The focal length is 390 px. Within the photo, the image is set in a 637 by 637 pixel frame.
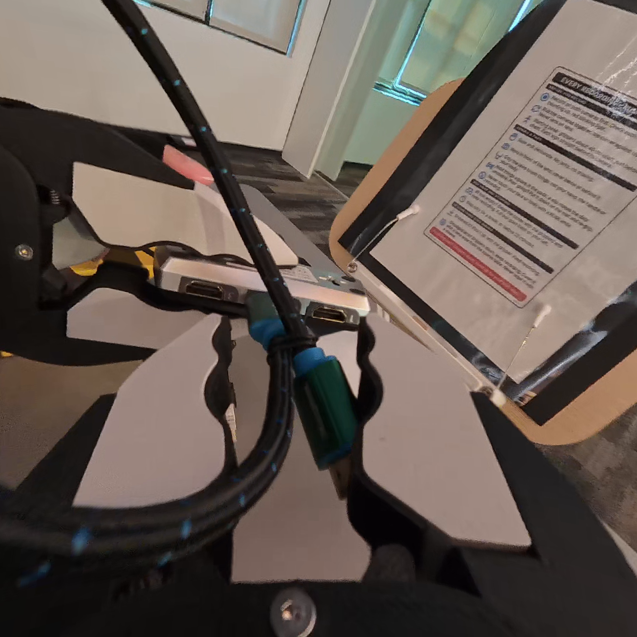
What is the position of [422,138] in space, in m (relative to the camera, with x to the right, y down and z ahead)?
(0.111, -0.193, 0.443)

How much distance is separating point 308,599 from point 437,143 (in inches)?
18.03

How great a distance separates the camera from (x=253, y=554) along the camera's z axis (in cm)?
30.7

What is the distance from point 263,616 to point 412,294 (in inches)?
15.54

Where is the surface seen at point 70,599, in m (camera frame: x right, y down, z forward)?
(-0.035, 0.040, 0.051)

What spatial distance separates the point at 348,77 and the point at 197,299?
12.353ft

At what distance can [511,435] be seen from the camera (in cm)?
8.2

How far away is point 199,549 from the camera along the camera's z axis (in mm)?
65

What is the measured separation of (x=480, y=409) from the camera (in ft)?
0.29

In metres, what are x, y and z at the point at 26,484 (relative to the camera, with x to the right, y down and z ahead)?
(-0.053, 0.030, 0.067)

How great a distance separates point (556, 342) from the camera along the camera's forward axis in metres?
0.35

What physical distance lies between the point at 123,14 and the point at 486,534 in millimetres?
142

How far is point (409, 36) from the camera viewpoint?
388.3 centimetres

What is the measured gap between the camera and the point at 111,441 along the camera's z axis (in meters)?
0.08

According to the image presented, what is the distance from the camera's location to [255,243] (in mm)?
134

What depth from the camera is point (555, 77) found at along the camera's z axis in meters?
0.38
